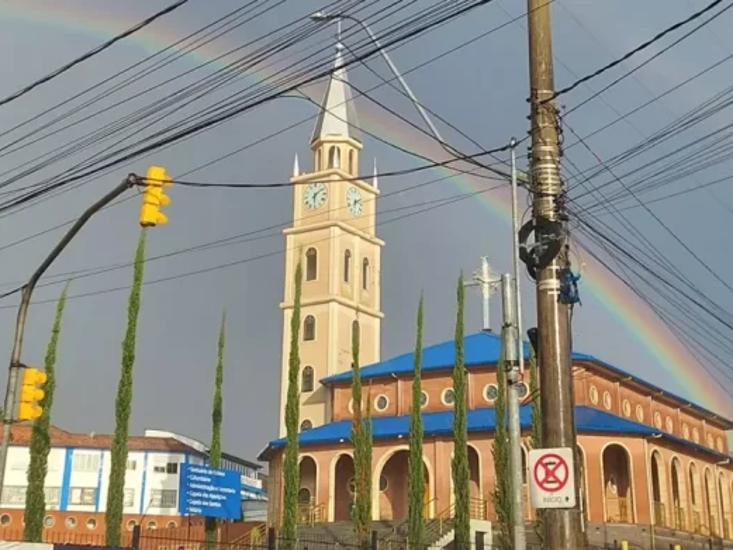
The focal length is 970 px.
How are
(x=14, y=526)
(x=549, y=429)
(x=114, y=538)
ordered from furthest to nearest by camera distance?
(x=14, y=526) > (x=114, y=538) > (x=549, y=429)

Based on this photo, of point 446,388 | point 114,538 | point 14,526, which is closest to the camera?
point 114,538

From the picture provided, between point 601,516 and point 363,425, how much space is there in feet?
38.9

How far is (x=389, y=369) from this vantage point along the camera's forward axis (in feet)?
186

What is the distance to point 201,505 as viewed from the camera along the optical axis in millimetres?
38509

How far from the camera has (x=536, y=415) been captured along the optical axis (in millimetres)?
35354

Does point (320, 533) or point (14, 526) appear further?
point (14, 526)

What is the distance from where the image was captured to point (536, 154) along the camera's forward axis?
12.6 m

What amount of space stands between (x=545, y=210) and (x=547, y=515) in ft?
12.3

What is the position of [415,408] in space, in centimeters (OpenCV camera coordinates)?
(234, 634, 4609)

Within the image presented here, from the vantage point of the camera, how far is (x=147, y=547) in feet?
149

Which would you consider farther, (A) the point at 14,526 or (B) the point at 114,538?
(A) the point at 14,526

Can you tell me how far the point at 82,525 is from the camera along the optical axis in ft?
239

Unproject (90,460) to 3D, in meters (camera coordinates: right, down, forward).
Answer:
(-21.21, 14.30, 75.31)

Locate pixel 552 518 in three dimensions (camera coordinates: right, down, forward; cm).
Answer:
(212, 278, 1106)

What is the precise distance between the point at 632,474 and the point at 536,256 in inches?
1448

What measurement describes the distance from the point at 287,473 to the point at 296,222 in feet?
112

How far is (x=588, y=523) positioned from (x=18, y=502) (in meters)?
46.4

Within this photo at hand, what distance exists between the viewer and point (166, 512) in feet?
251

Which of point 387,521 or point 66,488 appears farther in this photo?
point 66,488

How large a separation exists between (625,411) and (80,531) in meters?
41.8

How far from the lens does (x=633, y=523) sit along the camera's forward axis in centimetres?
4486

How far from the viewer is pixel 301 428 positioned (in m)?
65.0
